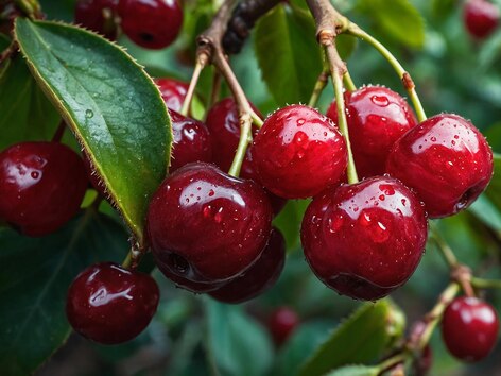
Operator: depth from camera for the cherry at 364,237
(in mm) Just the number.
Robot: 224
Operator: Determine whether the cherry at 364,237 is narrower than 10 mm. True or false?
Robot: false
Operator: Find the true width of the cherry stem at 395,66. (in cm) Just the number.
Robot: 0.2
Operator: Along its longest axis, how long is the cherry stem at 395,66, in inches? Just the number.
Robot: 1.0
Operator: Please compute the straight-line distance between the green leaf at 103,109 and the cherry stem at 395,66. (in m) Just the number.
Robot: 0.063
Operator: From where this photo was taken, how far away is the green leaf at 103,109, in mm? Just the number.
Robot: 239
